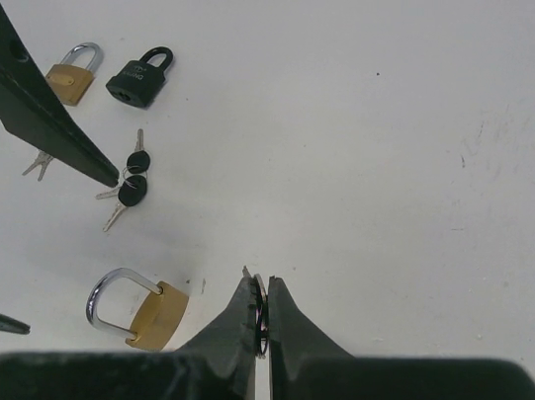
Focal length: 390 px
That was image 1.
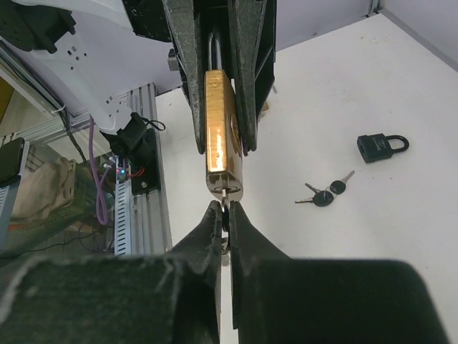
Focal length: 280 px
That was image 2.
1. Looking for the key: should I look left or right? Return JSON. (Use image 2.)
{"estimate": "right"}
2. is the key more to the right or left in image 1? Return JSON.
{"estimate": "left"}
